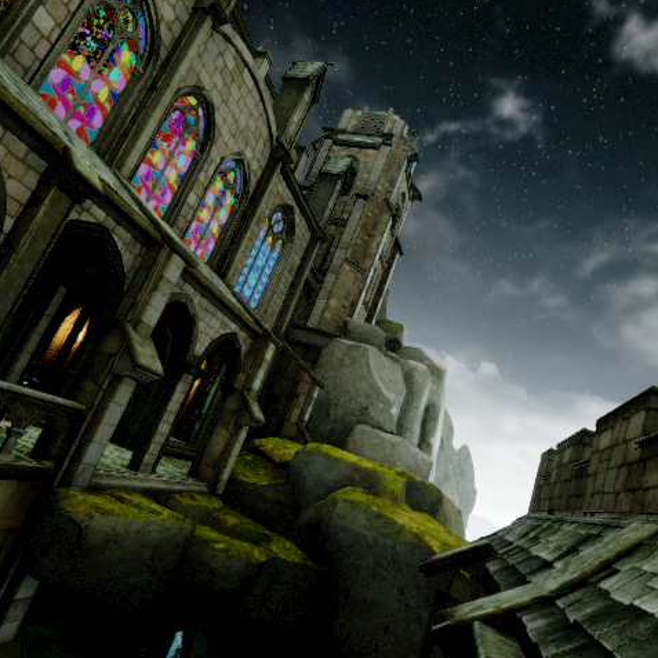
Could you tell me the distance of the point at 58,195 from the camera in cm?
773

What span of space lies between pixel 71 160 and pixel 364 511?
36.2 feet

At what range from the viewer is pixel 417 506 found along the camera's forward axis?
1510 centimetres

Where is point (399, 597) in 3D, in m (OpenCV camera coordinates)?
(1.79, 6.90, 10.98)

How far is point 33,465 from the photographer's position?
833 centimetres

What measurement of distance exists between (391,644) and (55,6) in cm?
1678

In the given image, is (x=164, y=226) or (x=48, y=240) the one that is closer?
(x=48, y=240)

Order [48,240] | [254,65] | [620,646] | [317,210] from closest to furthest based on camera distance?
[620,646] < [48,240] < [254,65] < [317,210]

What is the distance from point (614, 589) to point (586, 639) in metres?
0.87

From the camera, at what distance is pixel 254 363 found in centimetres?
1530

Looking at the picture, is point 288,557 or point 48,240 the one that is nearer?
point 48,240

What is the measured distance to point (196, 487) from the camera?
13389 mm

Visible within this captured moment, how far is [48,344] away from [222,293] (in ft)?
63.5

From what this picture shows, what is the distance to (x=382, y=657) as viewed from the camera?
1062 cm

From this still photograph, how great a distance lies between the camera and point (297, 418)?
67.2ft

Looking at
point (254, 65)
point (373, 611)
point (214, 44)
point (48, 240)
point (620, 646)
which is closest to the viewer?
point (620, 646)

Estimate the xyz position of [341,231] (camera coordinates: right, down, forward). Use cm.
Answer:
(76, -607, 2798)

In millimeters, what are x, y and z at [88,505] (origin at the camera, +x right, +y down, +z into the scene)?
(-4653, 3434, 8383)

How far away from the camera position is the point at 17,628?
832 centimetres

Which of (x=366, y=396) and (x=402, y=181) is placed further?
(x=402, y=181)

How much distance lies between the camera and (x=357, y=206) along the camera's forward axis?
2771cm

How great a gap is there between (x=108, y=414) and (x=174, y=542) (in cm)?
326

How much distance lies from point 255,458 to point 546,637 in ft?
48.8
